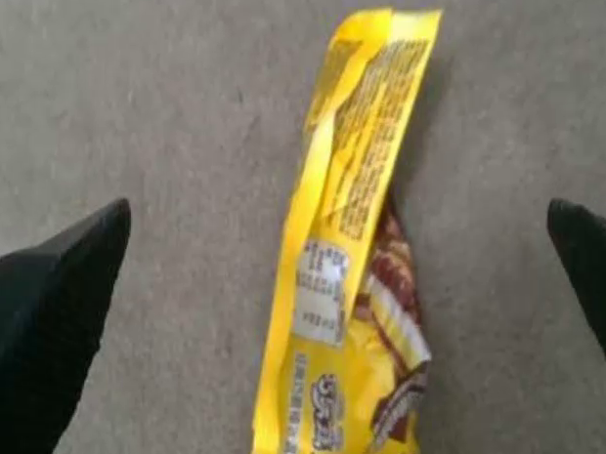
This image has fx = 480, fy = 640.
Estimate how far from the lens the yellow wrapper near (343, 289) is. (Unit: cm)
19.1
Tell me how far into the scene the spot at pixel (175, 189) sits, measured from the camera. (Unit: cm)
24.2
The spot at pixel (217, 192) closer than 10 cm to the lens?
No.
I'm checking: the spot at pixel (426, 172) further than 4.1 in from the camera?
Yes.
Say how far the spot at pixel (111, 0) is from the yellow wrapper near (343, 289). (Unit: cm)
20.7
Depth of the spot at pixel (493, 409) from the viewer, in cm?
19.4
